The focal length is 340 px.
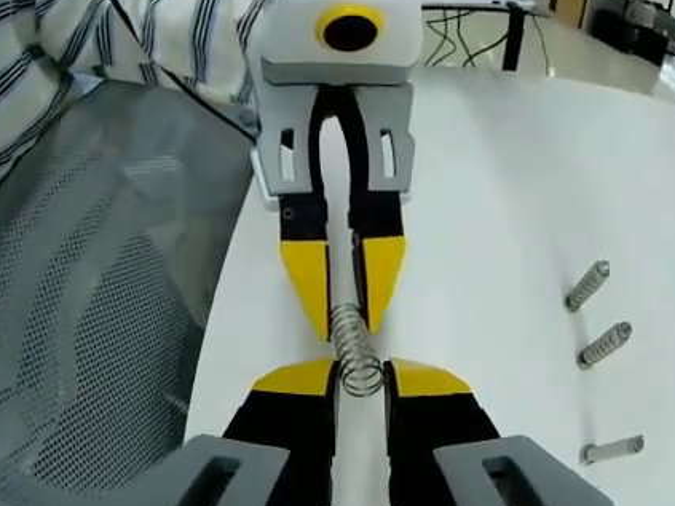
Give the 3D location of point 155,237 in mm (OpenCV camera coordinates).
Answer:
(-162, -10, 271)

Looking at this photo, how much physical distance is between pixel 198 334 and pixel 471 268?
0.242 m

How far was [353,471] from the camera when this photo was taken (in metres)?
0.185

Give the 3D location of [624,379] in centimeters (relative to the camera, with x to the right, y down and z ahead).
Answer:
(22.5, 11.1, 18.4)

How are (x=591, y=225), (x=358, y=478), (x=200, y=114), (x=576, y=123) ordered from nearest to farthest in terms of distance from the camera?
(x=358, y=478) → (x=591, y=225) → (x=200, y=114) → (x=576, y=123)

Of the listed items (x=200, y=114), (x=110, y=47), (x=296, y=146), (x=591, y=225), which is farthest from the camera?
(x=200, y=114)

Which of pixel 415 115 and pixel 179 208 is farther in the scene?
pixel 415 115

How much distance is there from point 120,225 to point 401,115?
9.27 inches

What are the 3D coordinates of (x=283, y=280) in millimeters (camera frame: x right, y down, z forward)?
(-45, 23, 276)

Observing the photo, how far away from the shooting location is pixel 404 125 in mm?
161

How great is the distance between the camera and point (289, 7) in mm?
103

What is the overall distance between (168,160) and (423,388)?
308mm

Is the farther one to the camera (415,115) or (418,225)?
(415,115)

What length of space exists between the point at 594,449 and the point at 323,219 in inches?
9.32

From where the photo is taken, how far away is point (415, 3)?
104mm

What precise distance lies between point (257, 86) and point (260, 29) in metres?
0.032

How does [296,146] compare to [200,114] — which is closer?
[296,146]

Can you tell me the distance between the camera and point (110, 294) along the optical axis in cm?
21.7

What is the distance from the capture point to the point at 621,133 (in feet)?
1.203

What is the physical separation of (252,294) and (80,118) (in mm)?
214

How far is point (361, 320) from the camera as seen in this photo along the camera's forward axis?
0.156m

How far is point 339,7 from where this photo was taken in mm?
101

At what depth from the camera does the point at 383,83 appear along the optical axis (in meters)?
0.156
